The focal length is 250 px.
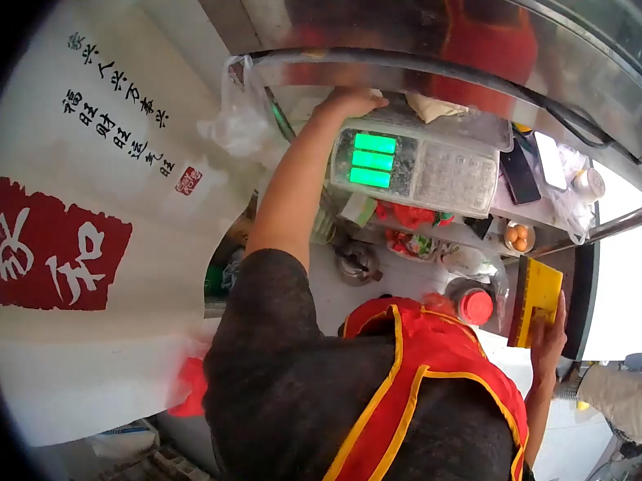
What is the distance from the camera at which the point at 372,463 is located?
4.46 inches

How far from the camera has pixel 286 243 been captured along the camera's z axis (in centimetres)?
30.4

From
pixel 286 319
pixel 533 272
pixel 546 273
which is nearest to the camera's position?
pixel 286 319

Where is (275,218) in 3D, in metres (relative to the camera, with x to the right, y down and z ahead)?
(-0.056, -0.027, 0.303)

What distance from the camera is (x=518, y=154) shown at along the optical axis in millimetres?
403

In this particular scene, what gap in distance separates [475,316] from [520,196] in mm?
706

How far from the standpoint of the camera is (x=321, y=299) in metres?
1.349

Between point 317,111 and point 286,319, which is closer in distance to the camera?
point 286,319

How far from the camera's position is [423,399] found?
170 mm

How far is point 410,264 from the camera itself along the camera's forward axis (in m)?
1.196

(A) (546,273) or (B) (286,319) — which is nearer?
(B) (286,319)

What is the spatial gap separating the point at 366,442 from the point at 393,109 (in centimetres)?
47.7

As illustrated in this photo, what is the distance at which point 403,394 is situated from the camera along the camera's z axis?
17.1 cm

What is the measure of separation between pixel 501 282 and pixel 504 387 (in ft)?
2.707

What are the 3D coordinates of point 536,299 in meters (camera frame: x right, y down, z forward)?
(0.405, 0.113, 0.337)

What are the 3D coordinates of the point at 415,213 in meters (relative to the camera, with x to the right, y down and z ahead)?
(0.305, -0.090, 0.772)

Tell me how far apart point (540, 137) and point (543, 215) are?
201 millimetres

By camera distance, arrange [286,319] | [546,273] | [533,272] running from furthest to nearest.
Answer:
[533,272] > [546,273] > [286,319]

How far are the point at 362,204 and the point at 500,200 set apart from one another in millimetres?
429

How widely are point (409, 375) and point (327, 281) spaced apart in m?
1.113

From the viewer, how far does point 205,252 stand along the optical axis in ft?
2.789

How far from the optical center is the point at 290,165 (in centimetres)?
30.9
